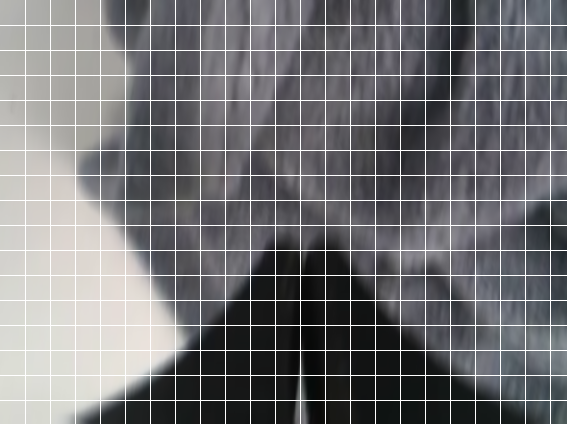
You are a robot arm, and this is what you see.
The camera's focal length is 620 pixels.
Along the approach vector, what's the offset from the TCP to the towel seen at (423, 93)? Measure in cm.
Looking down the gripper's axis, the fingertips are behind the towel seen at (423, 93) by 2.8 cm.
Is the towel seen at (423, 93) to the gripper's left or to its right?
Horizontally, the towel seen at (423, 93) is offset from the gripper to the right.
